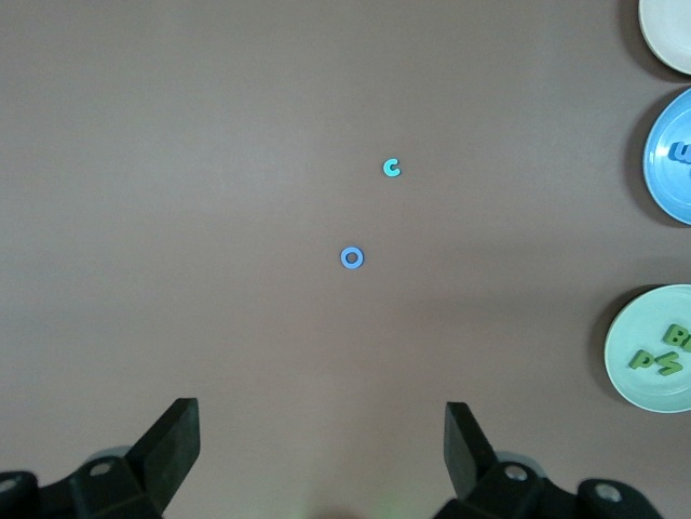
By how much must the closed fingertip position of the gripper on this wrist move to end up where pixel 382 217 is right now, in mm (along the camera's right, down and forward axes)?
(60, -131, 458)

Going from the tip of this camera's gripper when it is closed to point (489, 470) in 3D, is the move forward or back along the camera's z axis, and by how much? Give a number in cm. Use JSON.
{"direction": "back", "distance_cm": 5.3}

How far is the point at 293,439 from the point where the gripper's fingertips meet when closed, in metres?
0.575

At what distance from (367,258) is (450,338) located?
17.9cm

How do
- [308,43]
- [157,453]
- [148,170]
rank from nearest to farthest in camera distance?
[157,453] < [308,43] < [148,170]

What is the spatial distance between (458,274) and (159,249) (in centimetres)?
46.0

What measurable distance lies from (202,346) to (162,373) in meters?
0.084

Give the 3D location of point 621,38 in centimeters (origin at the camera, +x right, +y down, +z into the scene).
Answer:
(37.4, -30.9, 56.9)

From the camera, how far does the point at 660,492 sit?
26.48 inches

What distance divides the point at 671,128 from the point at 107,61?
80.7 cm

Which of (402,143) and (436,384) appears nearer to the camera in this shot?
(402,143)

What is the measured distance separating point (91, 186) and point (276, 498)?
588mm

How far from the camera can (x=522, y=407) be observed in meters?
0.660

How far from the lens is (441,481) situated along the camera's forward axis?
27.05 inches

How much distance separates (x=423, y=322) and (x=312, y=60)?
41.8 centimetres

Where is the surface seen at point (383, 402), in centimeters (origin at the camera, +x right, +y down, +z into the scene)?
(5.6, 22.2, 66.9)

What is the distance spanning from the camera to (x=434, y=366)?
65.5 centimetres

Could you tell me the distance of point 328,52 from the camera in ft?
1.929

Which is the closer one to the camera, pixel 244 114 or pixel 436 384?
pixel 244 114

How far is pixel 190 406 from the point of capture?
0.144 meters

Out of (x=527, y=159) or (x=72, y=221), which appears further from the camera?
(x=72, y=221)

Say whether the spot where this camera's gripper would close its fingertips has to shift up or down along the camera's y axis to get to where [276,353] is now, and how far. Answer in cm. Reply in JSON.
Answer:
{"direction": "down", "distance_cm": 7.8}

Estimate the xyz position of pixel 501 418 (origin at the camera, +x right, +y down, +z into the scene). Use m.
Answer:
(0.243, 0.247, 0.665)

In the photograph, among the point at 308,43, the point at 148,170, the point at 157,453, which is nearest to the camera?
the point at 157,453

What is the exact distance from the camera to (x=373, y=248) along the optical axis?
24.80 inches

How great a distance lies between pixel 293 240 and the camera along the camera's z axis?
63.3 cm

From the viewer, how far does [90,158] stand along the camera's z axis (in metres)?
0.626
